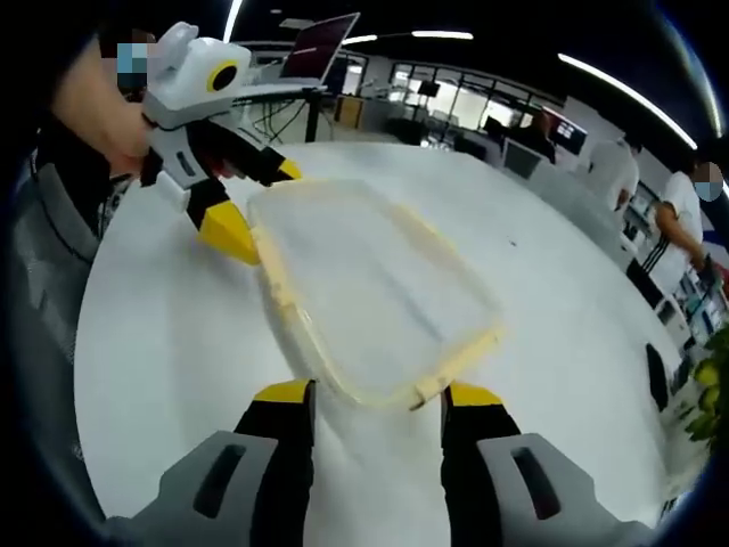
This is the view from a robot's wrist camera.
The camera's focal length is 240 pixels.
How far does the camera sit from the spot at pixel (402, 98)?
427.2 cm.
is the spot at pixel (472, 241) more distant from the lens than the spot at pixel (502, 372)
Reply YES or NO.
YES.
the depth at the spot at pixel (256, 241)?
13.8 cm.
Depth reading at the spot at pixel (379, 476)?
10.4 cm.
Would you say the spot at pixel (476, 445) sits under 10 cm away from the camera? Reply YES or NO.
YES.
